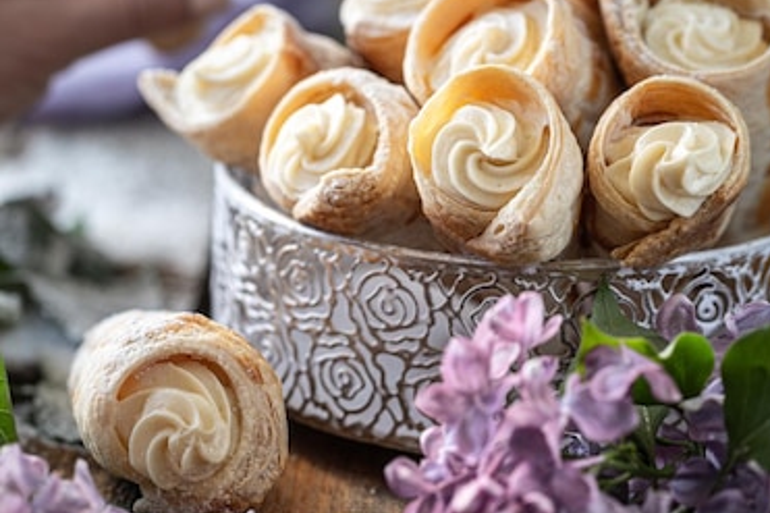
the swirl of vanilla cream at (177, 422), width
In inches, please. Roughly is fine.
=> Around 1 in, I'd say.
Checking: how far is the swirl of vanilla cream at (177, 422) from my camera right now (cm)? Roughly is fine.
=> Looks like 66 cm.
